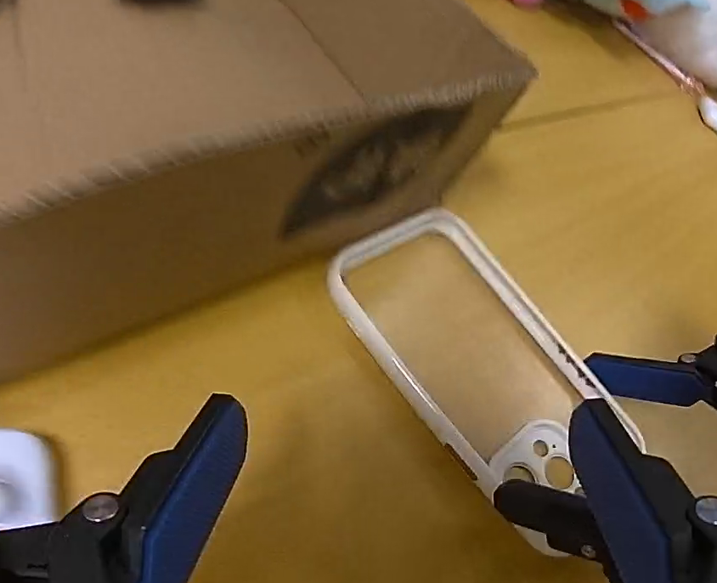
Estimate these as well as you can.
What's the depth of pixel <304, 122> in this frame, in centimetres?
Roughly 12.5 centimetres.
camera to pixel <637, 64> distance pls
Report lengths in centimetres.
45.3 centimetres from the camera.
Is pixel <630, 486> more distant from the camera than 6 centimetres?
yes
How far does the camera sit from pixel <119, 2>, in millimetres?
253 millimetres, roughly.
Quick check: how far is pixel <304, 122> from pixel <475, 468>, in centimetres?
Roughly 13.3 centimetres in a straight line.
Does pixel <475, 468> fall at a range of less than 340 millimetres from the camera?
yes
